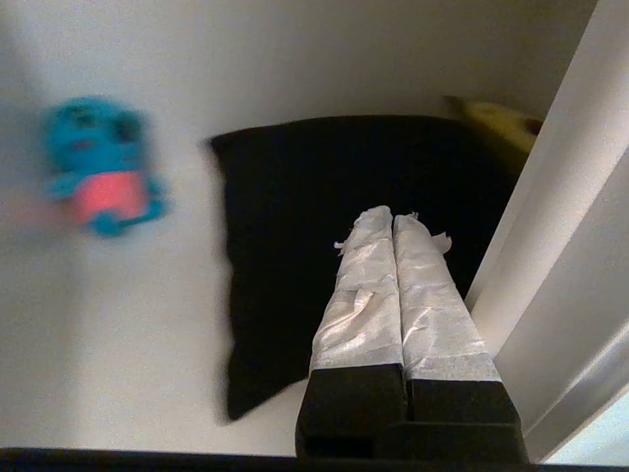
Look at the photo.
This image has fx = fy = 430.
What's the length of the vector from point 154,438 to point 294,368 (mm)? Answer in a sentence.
Point 154,438 and point 294,368 sit about 134 millimeters from each other.

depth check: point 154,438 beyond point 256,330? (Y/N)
N

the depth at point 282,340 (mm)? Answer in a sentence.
The range from the camera to point 282,340 is 438 millimeters.

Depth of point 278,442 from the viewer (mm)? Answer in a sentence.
The estimated depth of point 278,442 from the camera is 383 millimeters.

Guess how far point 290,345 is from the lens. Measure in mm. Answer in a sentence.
In this image, the depth of point 290,345 is roughly 434 millimeters.

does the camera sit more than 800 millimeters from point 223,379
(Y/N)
N

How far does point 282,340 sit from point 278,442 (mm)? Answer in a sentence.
The direct distance between point 278,442 and point 282,340 works out to 96 millimeters.

